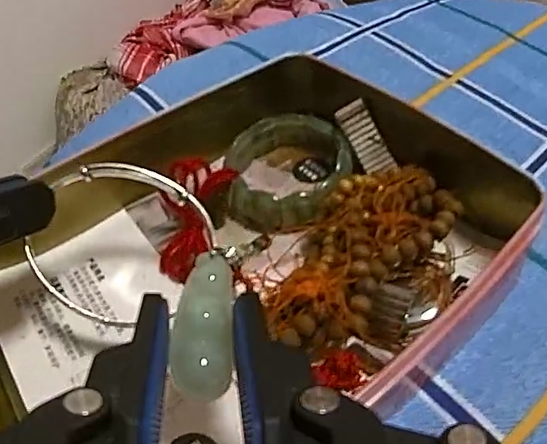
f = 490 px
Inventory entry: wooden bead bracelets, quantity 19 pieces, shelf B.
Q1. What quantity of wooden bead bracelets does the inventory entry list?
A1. The entry lists 19 pieces.

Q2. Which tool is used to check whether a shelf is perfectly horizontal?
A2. A spirit level is used to check that a shelf is horizontal.

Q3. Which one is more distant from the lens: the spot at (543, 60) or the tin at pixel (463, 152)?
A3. The spot at (543, 60) lies farther out.

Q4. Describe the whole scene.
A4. An open rectangular box sits on a blue cloth with white, navy and yellow stripes, holding brown beads, red tassels, a green bangle and printed paper. In front, dark gripper jaws are on either side of a smooth pale green pendant, near a thin silver ring. Red and pink fabric is heaped in the background beside a pale wall.

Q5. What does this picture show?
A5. It shows a gripper around a pale green pendant above an open box of beads, bangles and tassels on a striped blue cloth.

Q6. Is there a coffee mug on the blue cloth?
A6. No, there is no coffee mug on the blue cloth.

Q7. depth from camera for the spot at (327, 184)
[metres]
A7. The camera is 0.210 m from the spot at (327, 184).

